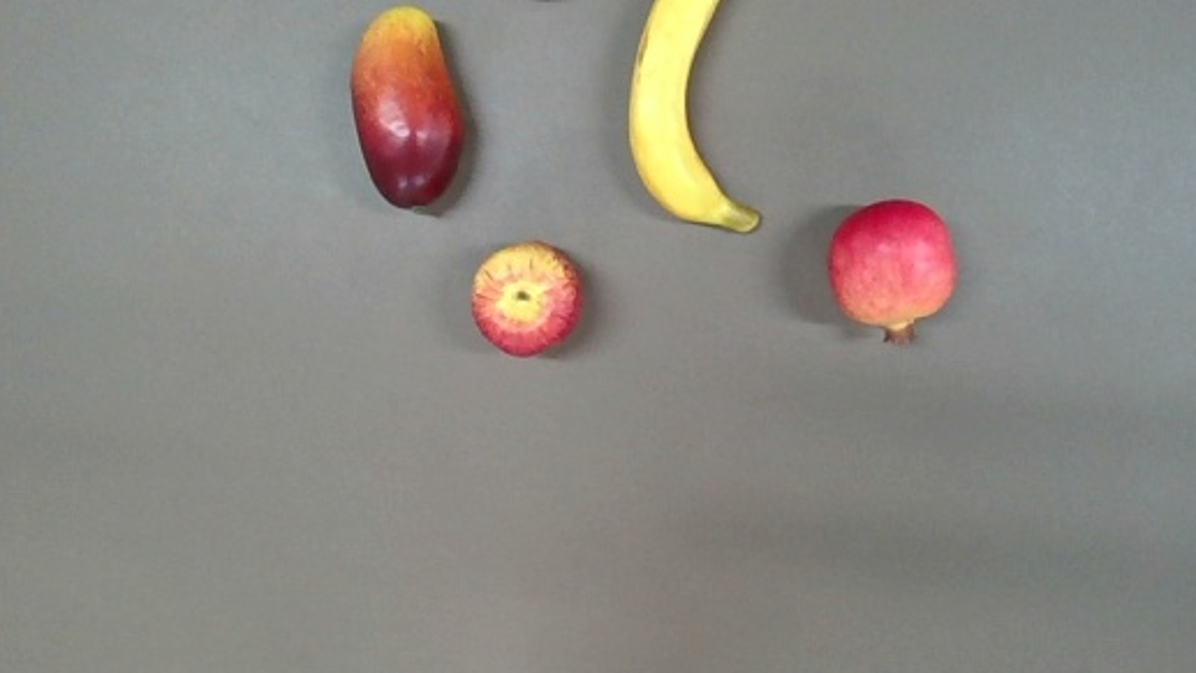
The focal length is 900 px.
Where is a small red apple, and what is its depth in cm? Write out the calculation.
Location: (526, 299)
Opposite edges: (486, 338), (568, 257)
Apparent size = √((568 − 486)² + (338 − 257)²) = 115 px
Actual size ≈ 7.2 cm
Distance = focal length × actual size / apparent size = 900 × 7.2 / 115 = 56.3 cm
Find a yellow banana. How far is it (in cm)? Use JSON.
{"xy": [676, 70], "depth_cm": 54.5}
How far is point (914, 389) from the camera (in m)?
0.612
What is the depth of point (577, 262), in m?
0.612
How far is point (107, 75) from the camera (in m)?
0.609
